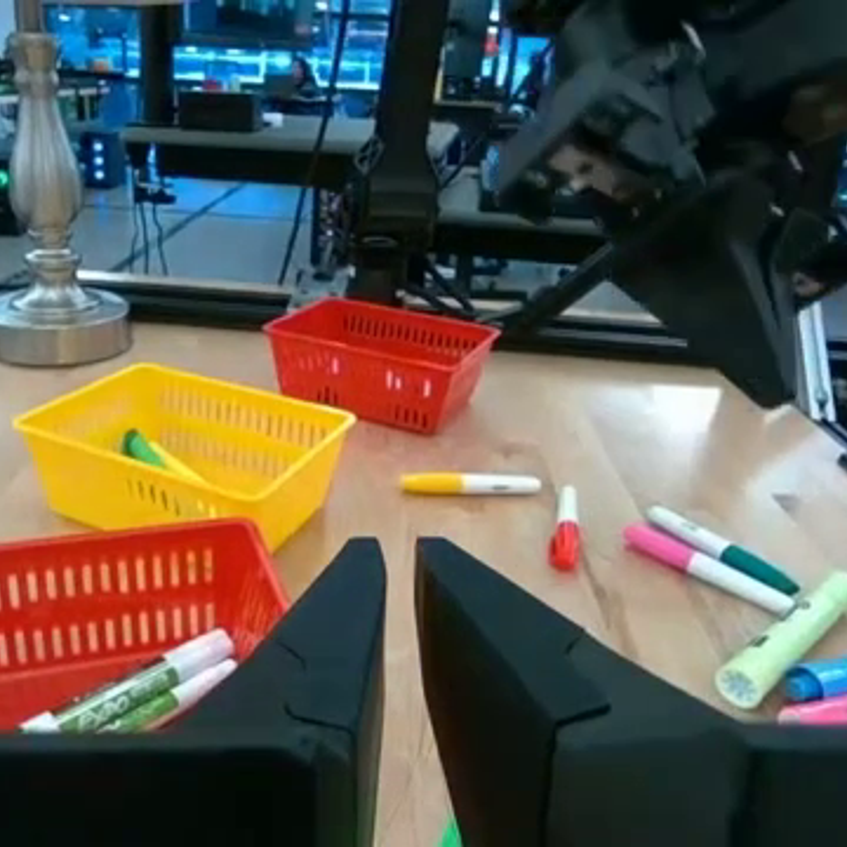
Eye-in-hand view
(1) If this photo were cropped to just its right half, would most of the green marker seen at (674, 525) survive the crop?
Solution: yes
(2) Would it be wrong to say the green marker seen at (674, 525) is in the right half of the picture?
Solution: no
(3) Measuring sideways from the orange highlighter seen at (570, 532), which edge of the frame, left or right, could a ruler reach in the shortest distance?
Solution: right
